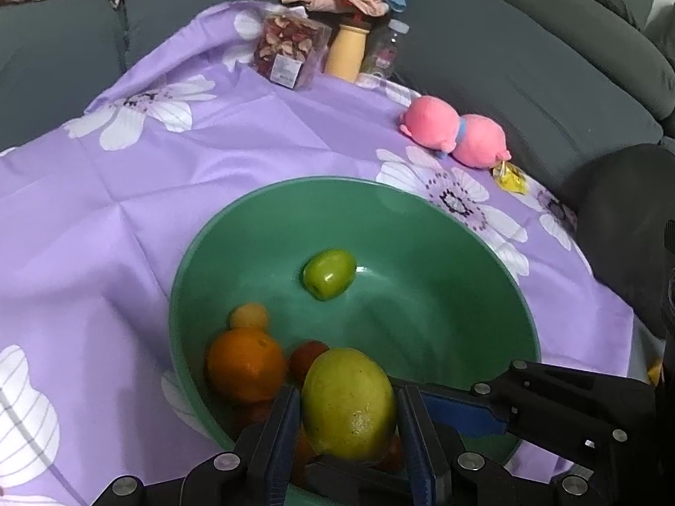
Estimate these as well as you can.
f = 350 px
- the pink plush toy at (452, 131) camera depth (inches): 18.3
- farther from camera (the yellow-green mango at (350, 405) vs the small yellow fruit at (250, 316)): small yellow fruit
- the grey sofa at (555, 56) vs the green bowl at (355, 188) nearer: green bowl
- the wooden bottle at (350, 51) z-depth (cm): 53.3
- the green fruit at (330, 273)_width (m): 0.041
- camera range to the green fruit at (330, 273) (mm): 243
